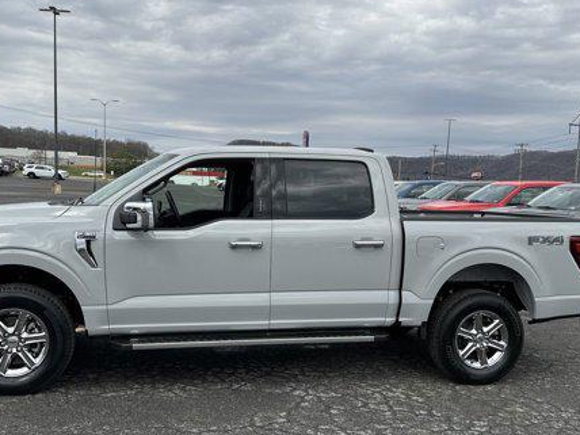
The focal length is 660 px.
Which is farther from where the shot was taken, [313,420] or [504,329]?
[504,329]

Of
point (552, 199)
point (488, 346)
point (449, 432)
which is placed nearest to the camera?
point (449, 432)

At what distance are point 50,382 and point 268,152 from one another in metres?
2.40

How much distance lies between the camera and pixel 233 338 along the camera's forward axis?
4914mm

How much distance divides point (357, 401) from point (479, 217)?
78.7 inches

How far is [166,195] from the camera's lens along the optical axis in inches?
203

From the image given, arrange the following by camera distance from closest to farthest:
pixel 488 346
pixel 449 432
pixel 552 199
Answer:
pixel 449 432 < pixel 488 346 < pixel 552 199

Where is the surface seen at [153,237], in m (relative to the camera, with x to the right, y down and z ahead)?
(-1.00, 0.15, 4.77)

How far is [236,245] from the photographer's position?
16.0ft

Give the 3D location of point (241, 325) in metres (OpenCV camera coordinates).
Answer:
(-0.37, 0.83, 4.95)

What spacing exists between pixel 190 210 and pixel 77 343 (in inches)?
78.4

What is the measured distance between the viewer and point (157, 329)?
4848mm

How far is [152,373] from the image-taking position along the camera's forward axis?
5.32m

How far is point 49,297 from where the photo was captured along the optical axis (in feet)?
15.3

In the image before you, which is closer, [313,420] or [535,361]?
[313,420]

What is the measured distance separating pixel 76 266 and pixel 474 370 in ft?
10.6

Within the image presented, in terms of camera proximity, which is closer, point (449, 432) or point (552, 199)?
point (449, 432)

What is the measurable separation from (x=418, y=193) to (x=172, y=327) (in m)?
20.0

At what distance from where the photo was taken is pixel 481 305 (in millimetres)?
5315

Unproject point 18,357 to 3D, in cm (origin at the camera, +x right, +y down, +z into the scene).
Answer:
(-198, 102, 469)

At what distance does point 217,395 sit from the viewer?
4861 mm

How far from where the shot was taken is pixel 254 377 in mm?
5315

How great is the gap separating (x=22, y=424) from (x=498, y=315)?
3.68 metres
